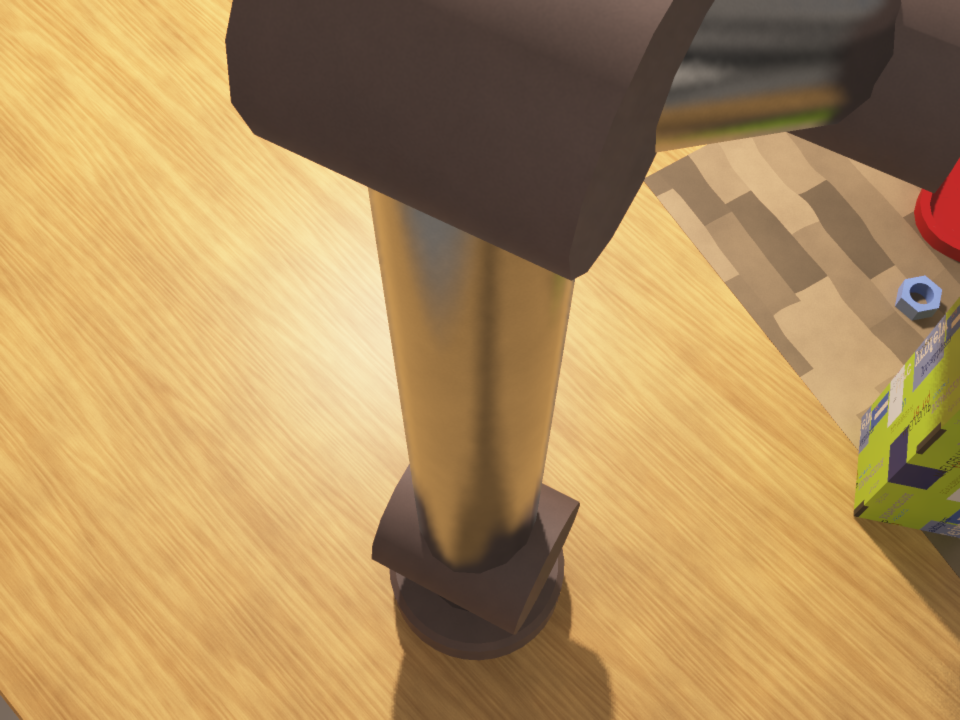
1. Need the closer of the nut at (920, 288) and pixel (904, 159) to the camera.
Pixel (904, 159).
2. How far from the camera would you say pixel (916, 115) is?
33.3 centimetres.
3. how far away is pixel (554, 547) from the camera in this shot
60.4 centimetres.
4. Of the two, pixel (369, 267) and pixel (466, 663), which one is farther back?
Pixel (369, 267).
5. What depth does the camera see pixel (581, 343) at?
79.0 centimetres.
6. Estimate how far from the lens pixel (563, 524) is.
59.9 centimetres.
